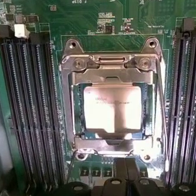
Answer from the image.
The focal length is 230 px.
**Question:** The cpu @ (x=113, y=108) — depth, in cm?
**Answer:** Somewhere near 17.3 cm.

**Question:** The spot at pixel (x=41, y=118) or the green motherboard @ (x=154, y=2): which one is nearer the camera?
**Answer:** The green motherboard @ (x=154, y=2), it seems.

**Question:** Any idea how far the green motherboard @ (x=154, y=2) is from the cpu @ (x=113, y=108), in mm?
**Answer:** It comes to 79 mm.

